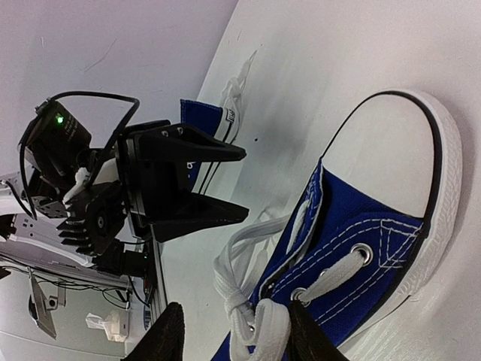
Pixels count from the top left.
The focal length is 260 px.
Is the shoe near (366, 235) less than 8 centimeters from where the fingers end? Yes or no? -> yes
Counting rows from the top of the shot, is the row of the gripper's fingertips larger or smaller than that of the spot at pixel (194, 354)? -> smaller
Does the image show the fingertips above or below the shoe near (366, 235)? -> below
